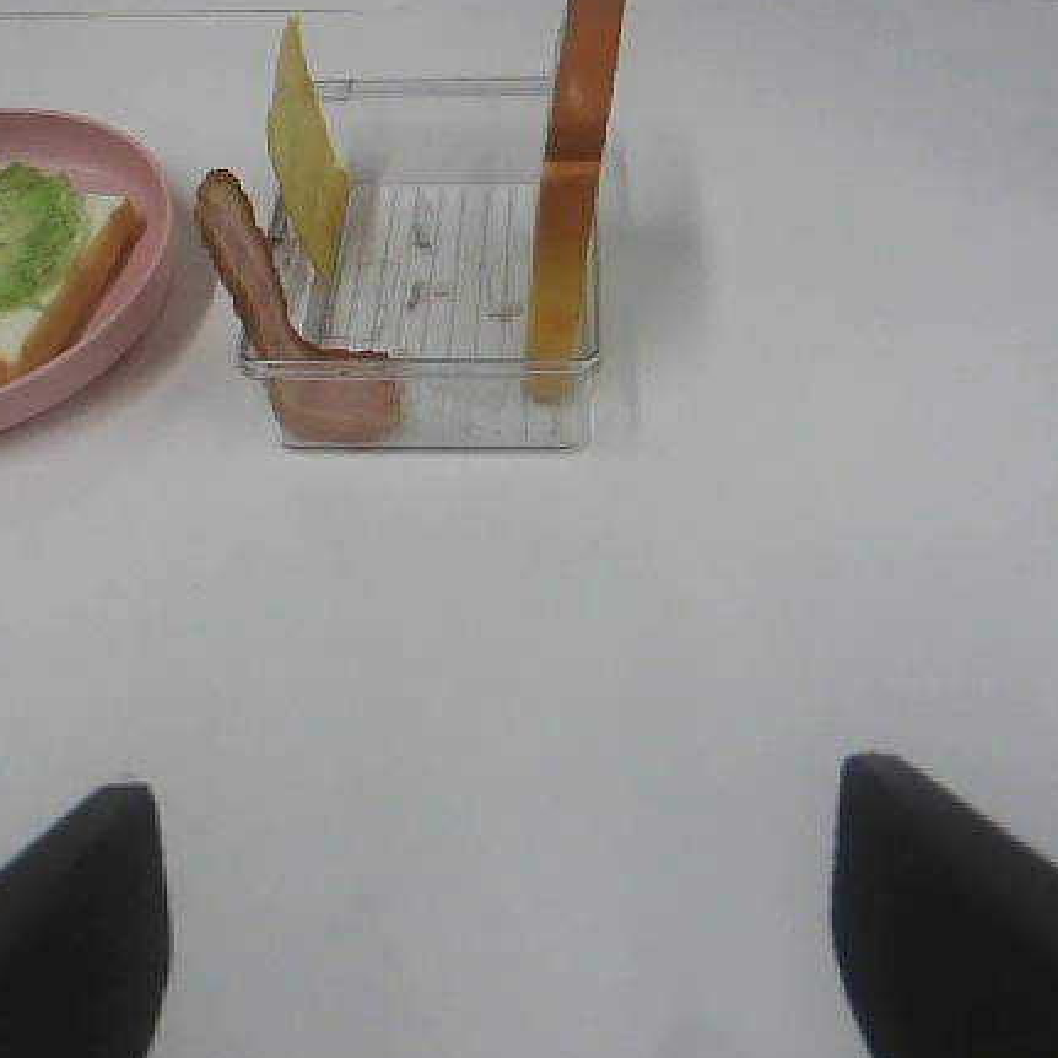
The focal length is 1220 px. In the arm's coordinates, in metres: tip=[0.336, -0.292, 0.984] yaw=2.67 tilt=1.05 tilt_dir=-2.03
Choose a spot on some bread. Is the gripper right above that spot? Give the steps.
Bread: at (20, 339)
Spot straight below the gripper: below the picture
Gap right in the picture ≈ -0.176 m
Gap up in the picture ≈ 0.316 m
Picture right, in the arm's axes = (cos(yaw), sin(yaw)) = (cos(2.67), sin(2.67)) = (-0.891, 0.454)
Picture up, in the arm's axes = (-sin(yaw), cos(yaw)) = (-0.454, -0.891)
Move = gap right × picture right + gap up × picture up = -0.176 × (-0.891, 0.454) + 0.316 × (-0.454, -0.891) = (0.013, -0.361) m
Target = tip + move = (0.336, -0.292) + (0.013, -0.361) = (0.349, -0.653) m
Distance to move = √(0.013² + (-0.361)²) = 0.361 m
Lined up (within 0.02 m)? 0.361 ≥ 0.02, so no
